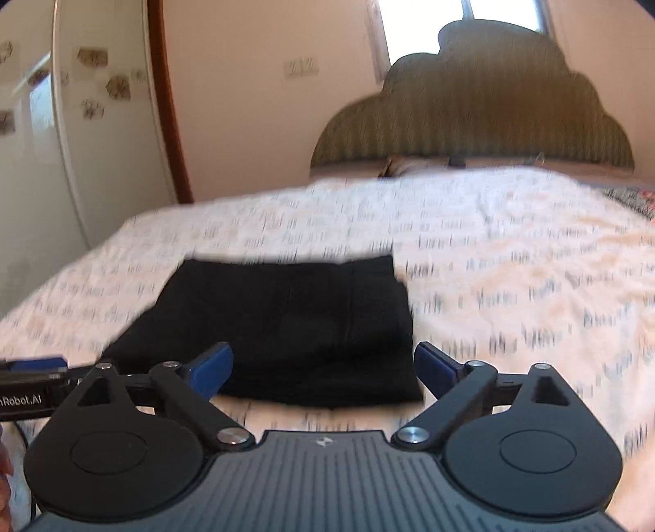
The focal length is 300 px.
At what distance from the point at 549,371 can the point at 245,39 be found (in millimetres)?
1812

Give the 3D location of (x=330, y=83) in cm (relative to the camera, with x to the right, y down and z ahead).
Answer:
(1.5, -97.4, 131.9)

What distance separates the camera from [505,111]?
120.8cm

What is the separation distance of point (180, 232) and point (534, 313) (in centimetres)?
64.4

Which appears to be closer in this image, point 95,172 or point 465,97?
point 95,172

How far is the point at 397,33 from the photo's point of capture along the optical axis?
3.875ft

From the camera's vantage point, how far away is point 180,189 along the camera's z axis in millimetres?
1601

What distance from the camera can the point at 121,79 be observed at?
3.322ft

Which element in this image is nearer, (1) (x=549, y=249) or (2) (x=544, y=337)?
(2) (x=544, y=337)

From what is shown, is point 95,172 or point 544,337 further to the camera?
point 95,172

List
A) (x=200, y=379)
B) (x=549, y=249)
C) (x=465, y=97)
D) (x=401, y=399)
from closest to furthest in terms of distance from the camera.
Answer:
(x=200, y=379) < (x=401, y=399) < (x=549, y=249) < (x=465, y=97)

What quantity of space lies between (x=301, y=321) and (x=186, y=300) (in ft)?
0.46

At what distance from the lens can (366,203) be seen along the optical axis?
23.36 inches

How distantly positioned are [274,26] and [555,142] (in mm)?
1657

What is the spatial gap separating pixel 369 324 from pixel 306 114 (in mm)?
1477

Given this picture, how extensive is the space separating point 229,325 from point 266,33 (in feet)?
5.42

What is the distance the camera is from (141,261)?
48.5 centimetres

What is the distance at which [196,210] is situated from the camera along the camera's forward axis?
2.547 feet

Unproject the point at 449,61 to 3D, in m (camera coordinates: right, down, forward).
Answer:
(0.606, -1.058, 1.142)

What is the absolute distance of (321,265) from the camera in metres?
0.30

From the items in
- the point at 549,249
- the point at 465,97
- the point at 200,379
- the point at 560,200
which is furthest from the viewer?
the point at 465,97

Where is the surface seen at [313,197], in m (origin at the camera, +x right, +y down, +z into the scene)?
(-0.032, -0.183, 0.692)

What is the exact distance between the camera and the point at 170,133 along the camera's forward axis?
1.45 metres
